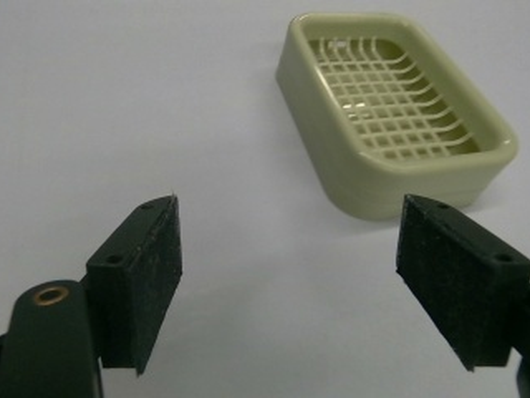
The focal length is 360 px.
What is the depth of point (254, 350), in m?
0.13
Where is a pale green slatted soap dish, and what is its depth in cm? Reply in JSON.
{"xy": [406, 133], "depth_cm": 17.9}
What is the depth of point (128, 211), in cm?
15.4
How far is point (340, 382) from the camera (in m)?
0.12
